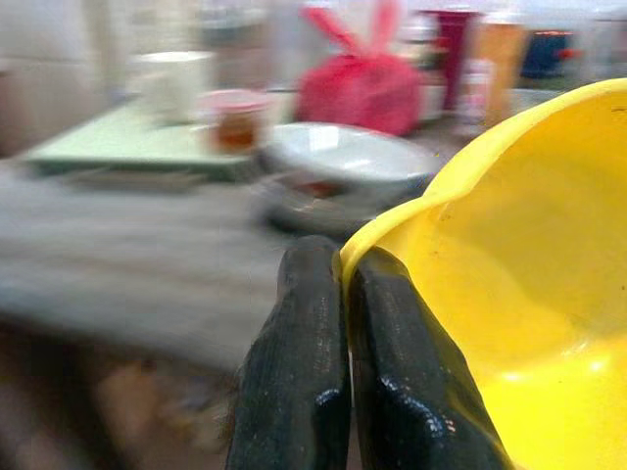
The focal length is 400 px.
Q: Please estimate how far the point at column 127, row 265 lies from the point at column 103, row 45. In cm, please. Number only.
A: 64.5
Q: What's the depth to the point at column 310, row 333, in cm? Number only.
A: 6.2
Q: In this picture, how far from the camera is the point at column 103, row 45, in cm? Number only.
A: 76.2
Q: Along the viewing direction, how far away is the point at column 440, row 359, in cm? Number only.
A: 6.0
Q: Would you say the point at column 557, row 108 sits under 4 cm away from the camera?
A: No.
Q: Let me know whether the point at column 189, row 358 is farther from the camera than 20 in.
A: No.
